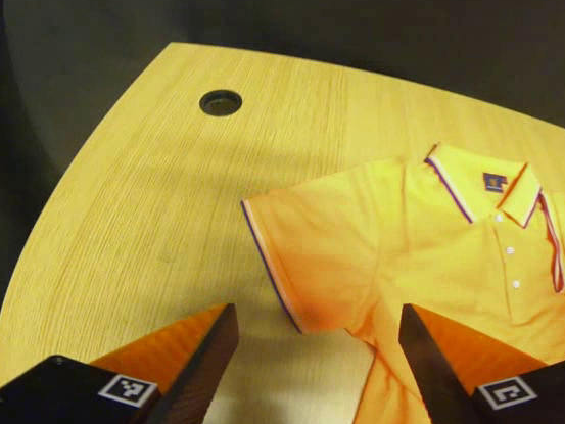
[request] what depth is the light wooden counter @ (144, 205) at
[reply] Approximately 31.6 centimeters.
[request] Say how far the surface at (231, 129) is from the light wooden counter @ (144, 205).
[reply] roughly 14.8 centimeters
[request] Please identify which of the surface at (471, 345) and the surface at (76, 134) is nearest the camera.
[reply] I'd say the surface at (471, 345).
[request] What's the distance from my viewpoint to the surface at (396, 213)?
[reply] 32.6 centimeters, roughly.
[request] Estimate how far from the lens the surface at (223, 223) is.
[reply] Roughly 31.4 centimeters from the viewpoint.
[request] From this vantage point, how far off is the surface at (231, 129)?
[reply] It's 38.0 centimeters away.
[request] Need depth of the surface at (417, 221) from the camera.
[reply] Its depth is about 31.3 centimeters.
